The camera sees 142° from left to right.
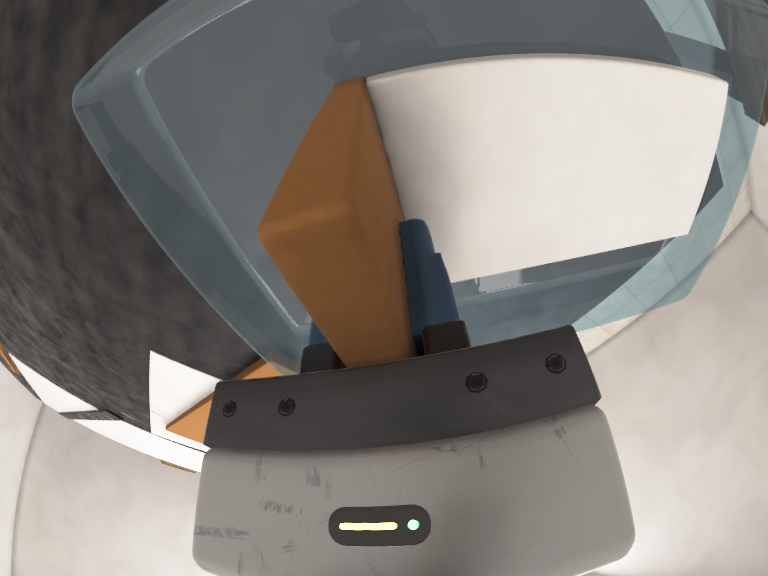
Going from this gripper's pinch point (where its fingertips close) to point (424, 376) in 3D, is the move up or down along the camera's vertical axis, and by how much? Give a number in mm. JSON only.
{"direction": "down", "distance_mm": 30}

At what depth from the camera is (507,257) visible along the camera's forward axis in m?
0.20

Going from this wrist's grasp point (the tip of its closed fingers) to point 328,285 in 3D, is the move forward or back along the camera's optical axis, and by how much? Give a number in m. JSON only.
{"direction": "back", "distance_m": 0.080}

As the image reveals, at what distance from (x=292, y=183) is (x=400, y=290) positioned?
0.129 ft

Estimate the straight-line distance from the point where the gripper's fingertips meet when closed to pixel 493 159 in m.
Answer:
0.08

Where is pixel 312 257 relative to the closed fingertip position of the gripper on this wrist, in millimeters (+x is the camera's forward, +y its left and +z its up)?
(-84, 13, -7)

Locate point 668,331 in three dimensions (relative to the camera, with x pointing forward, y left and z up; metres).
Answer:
(1.390, -1.835, -0.281)

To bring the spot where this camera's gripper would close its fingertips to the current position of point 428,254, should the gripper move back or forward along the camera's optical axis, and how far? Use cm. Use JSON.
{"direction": "back", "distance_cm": 3.2}

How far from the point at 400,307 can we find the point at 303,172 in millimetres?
36

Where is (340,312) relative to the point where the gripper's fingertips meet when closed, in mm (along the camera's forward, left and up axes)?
(-74, 10, -16)

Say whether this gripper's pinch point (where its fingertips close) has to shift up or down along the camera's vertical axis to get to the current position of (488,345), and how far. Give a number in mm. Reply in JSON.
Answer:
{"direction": "down", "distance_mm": 24}

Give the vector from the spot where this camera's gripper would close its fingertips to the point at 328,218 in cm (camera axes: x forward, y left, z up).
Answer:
(-8.9, 0.9, -0.2)

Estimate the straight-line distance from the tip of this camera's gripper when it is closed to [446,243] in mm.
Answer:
68

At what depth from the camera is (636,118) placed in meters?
0.12

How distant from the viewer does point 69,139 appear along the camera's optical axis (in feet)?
0.40

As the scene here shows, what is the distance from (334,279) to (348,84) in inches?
4.37

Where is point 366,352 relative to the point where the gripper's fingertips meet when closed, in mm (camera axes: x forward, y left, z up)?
(-64, 6, -25)

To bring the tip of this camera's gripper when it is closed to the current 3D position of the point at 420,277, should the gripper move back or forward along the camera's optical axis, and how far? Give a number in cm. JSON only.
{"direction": "back", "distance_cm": 3.9}

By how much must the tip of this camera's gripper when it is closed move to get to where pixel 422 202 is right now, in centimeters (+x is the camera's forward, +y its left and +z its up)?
(3.3, -1.9, 3.5)

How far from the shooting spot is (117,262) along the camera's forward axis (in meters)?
0.21
